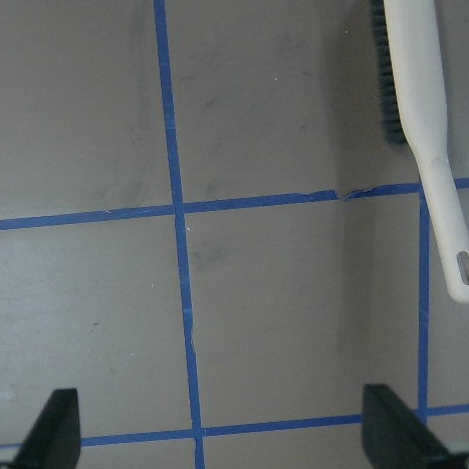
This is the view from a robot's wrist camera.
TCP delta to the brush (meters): right by 0.16, then up by 0.21, then forward by 0.24
